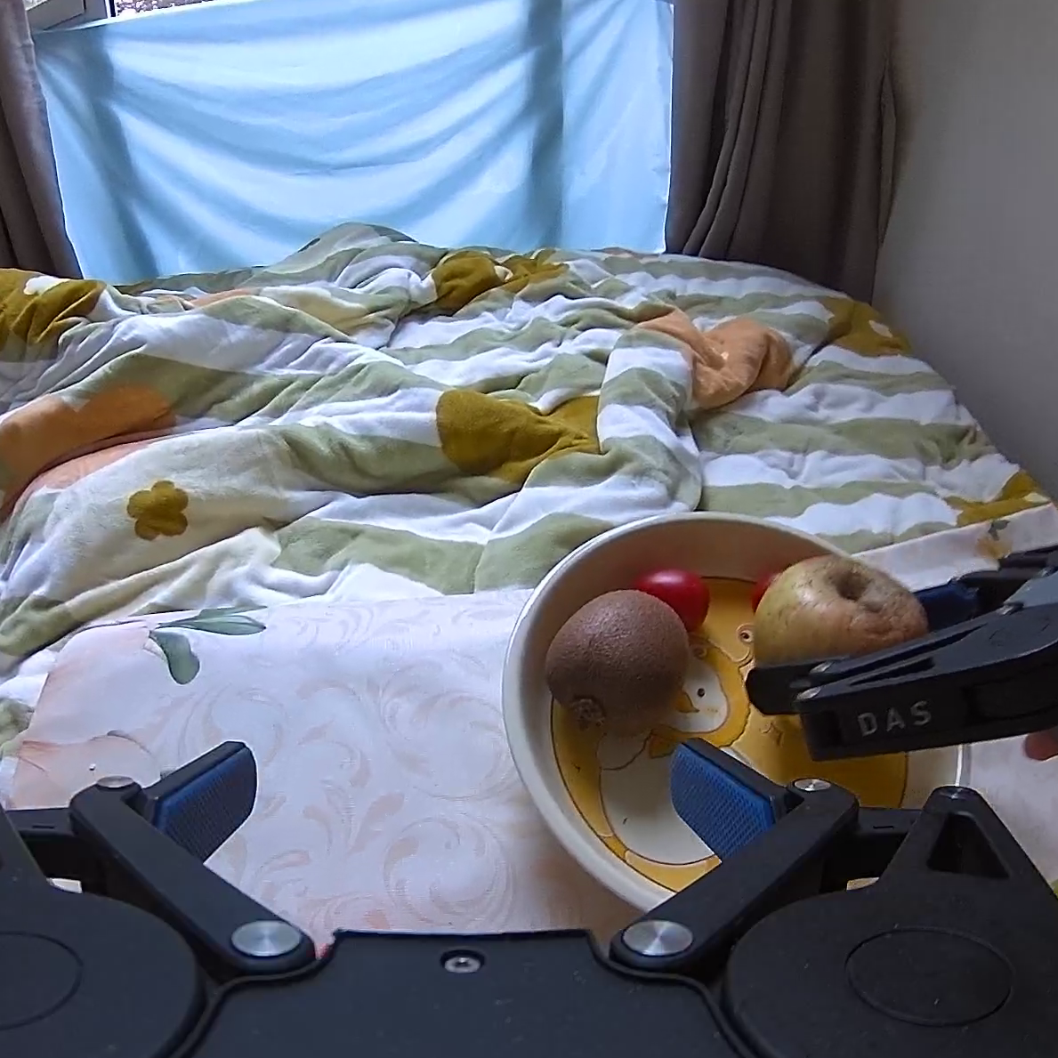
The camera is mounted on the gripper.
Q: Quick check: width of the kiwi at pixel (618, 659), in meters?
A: 0.052
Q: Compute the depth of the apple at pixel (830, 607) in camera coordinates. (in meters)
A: 0.217
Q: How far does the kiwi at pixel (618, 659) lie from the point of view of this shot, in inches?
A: 9.5
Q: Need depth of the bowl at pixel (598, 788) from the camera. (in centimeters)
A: 24.3
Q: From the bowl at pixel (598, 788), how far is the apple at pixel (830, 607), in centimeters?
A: 11.1
